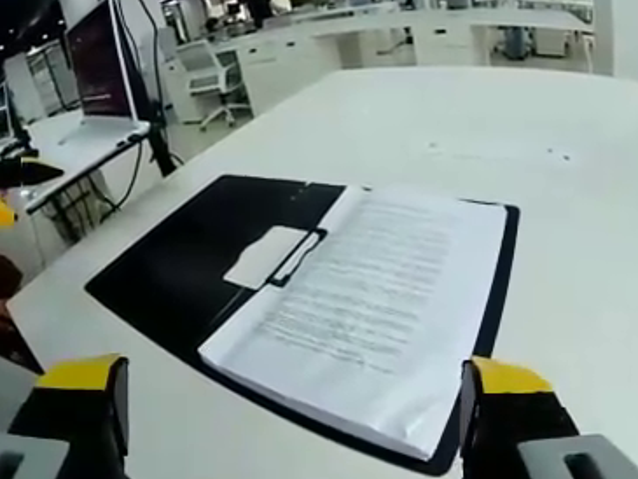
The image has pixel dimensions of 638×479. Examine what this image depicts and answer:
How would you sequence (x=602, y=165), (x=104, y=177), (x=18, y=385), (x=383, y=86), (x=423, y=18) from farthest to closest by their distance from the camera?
(x=423, y=18)
(x=104, y=177)
(x=383, y=86)
(x=602, y=165)
(x=18, y=385)

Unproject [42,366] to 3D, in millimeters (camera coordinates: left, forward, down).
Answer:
(320, 330, 161)

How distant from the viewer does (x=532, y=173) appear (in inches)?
17.78

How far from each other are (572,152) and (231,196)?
0.553 metres

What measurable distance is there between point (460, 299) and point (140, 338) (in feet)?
1.049

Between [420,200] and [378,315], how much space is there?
0.188 meters

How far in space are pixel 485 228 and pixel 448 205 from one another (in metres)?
0.060

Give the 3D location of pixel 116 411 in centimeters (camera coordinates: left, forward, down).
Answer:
(7.0, 10.8, 6.4)

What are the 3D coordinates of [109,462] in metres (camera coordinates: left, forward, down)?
(0.061, 0.084, 0.070)

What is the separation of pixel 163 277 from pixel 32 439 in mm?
373

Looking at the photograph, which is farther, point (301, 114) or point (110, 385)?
point (301, 114)

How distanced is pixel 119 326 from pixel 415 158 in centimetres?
47.3

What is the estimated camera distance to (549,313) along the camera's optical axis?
0.278m

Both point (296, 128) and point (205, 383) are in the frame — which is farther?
point (296, 128)

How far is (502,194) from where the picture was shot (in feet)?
1.411

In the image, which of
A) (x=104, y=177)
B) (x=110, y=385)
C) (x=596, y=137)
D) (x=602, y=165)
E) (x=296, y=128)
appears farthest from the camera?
(x=104, y=177)

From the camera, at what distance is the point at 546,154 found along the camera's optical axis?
1.591 feet

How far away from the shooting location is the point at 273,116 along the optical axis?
0.881 metres

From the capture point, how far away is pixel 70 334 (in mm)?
370

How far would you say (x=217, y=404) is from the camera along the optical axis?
0.278 metres

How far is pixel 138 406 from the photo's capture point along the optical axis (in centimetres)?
28.2

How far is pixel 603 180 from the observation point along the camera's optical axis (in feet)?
1.316

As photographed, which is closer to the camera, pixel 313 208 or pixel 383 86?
pixel 313 208
